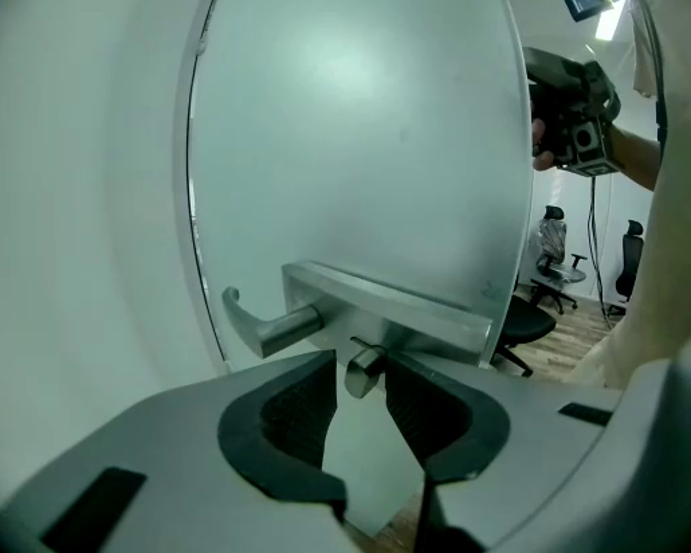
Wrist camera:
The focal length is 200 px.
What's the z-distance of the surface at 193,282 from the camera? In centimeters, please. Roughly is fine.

I'd say 66cm.

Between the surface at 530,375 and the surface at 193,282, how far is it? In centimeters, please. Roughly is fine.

They're about 190cm apart.

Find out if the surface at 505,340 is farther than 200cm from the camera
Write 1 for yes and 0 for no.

0

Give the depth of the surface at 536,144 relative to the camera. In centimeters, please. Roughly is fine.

Roughly 14cm.

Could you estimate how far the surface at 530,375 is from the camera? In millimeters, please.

Estimated at 985mm.

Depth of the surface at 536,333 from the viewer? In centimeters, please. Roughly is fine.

Around 88cm.

